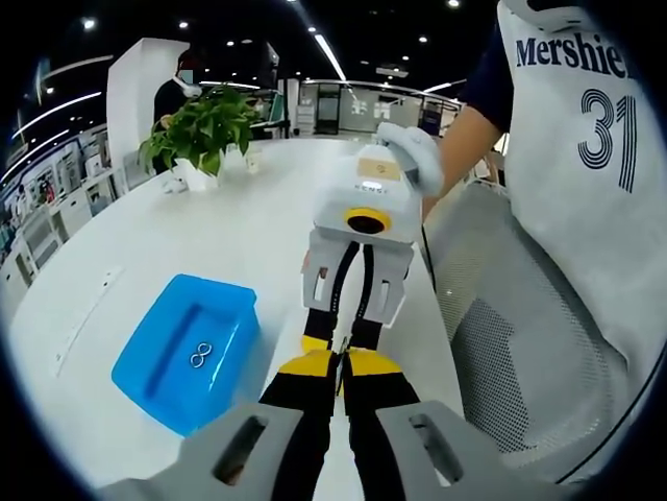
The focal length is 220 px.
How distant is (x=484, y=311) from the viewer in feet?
0.804

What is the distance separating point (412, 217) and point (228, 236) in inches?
14.50

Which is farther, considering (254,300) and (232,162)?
(232,162)

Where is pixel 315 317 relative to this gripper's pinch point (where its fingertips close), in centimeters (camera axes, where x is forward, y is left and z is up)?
(4.8, 2.0, 0.7)

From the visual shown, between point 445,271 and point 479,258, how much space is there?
67 mm

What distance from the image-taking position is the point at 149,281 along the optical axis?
271mm

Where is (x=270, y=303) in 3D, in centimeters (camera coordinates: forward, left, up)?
(27.2, 8.6, -6.8)

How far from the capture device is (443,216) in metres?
0.365

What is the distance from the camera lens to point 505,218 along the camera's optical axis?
9.71 inches

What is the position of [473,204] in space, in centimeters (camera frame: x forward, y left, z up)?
(30.5, -22.7, 7.7)

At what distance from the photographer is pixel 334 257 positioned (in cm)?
17.4

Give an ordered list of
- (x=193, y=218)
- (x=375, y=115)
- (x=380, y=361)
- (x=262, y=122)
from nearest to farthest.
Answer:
1. (x=380, y=361)
2. (x=193, y=218)
3. (x=262, y=122)
4. (x=375, y=115)

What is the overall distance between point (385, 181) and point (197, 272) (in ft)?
1.057

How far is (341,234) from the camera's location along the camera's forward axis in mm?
172

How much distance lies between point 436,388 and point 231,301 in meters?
0.248

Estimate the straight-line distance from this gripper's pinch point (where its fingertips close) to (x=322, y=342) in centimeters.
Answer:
4.5

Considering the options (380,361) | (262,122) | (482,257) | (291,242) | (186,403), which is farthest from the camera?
(262,122)

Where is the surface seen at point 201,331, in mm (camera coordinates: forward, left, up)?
(219, 165, -99)

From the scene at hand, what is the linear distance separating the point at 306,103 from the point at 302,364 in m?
6.777

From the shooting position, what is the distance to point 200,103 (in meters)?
0.455

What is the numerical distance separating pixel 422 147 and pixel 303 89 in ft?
22.136

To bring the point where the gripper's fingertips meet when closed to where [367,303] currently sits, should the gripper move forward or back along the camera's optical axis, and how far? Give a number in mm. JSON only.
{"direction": "forward", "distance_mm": 48}

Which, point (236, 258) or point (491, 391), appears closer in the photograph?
point (491, 391)

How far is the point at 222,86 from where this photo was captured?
44.7 centimetres

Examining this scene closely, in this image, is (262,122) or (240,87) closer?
(262,122)

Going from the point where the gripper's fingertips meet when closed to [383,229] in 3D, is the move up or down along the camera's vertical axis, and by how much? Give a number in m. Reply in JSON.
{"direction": "up", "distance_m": 0.072}

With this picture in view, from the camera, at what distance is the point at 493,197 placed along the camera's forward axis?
0.887 feet
